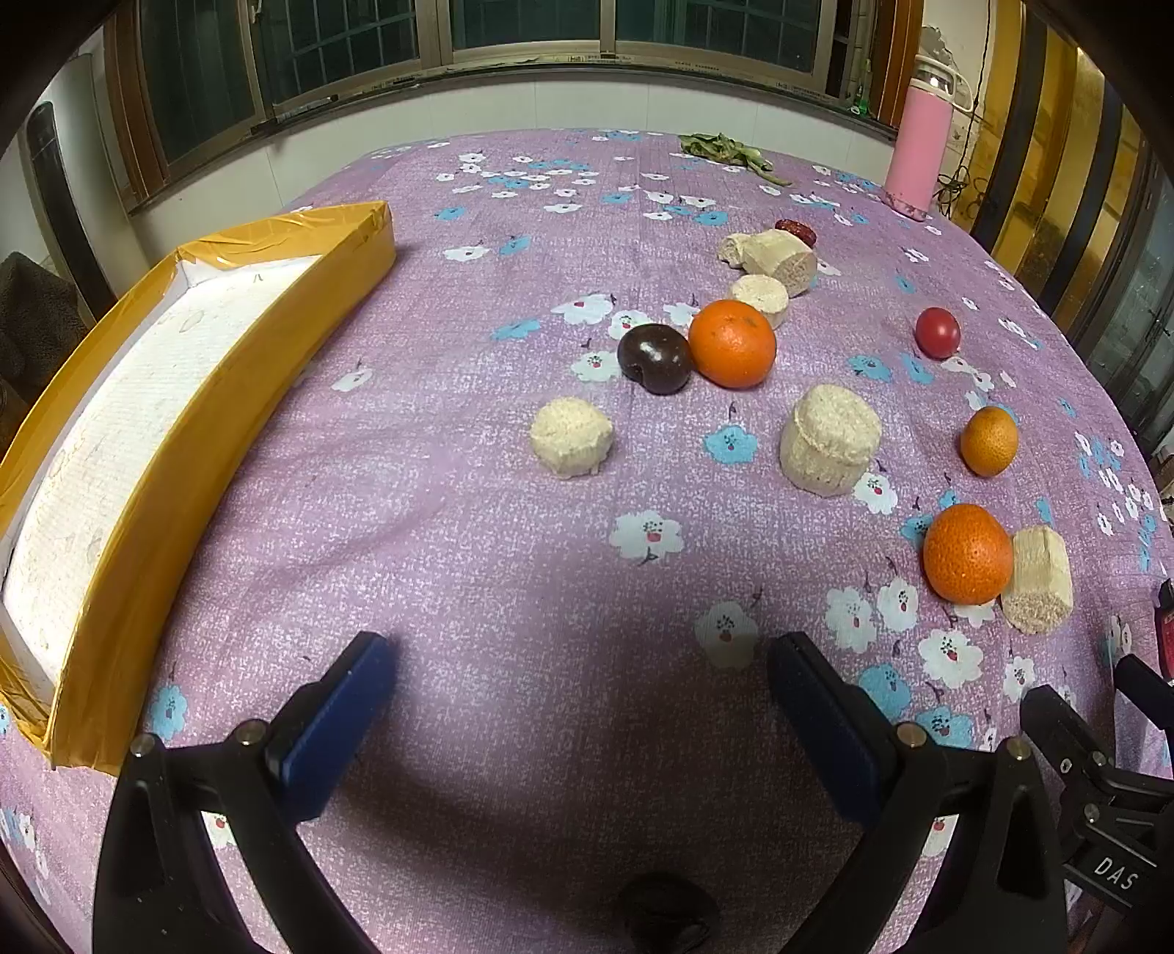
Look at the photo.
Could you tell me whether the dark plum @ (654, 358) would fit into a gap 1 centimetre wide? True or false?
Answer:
False
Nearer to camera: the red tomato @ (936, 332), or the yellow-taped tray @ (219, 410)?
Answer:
The yellow-taped tray
